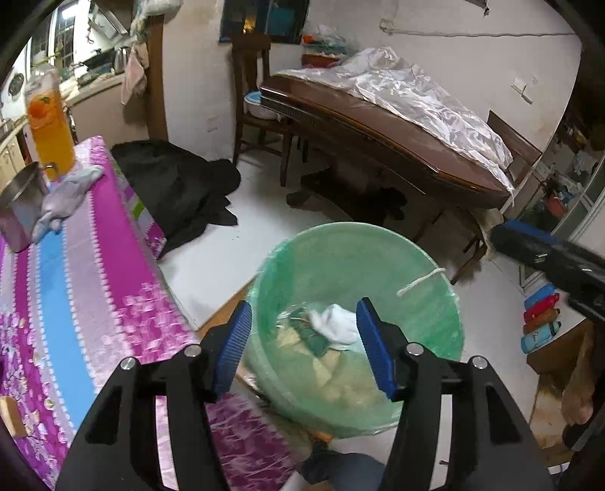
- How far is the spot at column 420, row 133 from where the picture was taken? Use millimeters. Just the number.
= 576
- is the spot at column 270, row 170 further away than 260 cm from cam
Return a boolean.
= False
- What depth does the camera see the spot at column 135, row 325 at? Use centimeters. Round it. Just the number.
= 17
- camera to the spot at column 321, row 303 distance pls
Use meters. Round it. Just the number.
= 0.37
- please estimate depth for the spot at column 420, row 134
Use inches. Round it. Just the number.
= 22
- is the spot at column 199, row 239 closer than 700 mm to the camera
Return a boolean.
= False
